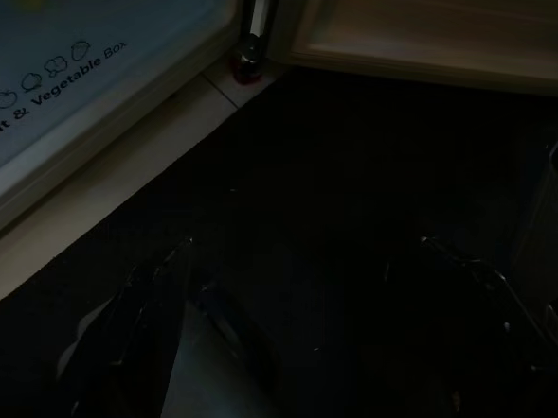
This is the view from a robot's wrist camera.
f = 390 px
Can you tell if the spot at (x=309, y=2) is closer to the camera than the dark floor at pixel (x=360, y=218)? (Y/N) Y
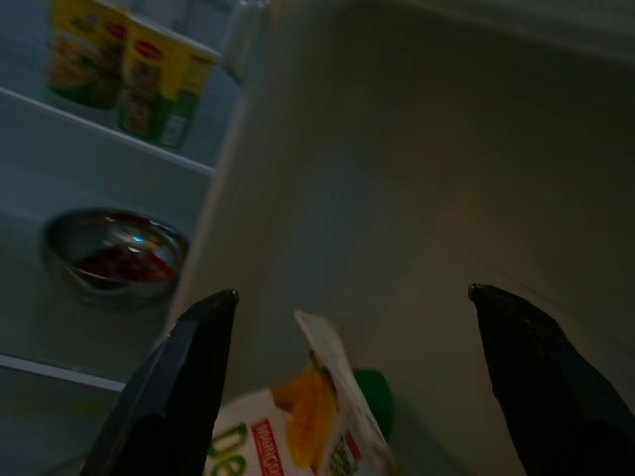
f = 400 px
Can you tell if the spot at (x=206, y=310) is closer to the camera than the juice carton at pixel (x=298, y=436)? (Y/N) Y
